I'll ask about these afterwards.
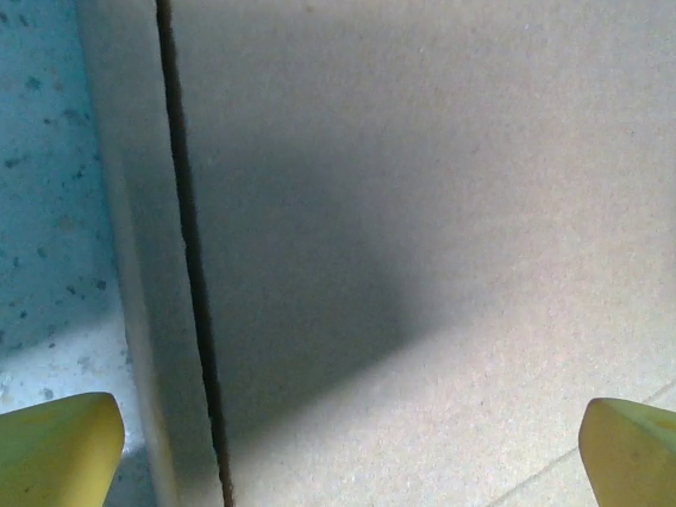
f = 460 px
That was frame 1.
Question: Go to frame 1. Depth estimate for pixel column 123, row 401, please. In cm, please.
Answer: About 12.4 cm

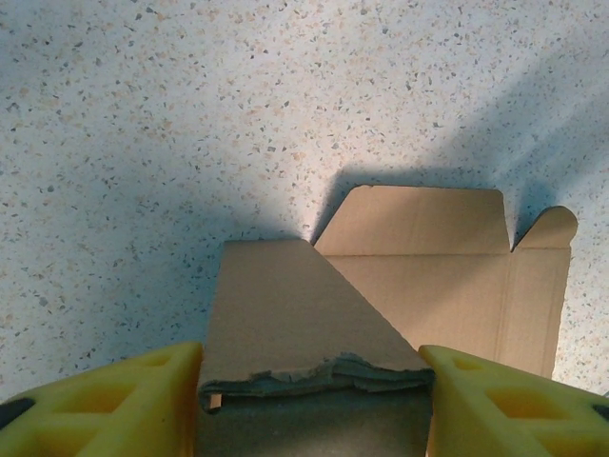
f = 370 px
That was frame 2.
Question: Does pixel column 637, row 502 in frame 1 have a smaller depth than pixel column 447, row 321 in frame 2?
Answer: Yes

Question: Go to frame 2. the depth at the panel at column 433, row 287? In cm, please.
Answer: About 26.1 cm

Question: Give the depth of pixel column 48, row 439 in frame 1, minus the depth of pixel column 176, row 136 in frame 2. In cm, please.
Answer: -13.4 cm

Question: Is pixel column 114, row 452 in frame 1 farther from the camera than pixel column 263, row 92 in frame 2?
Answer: No

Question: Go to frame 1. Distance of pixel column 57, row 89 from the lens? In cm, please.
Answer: About 10.7 cm

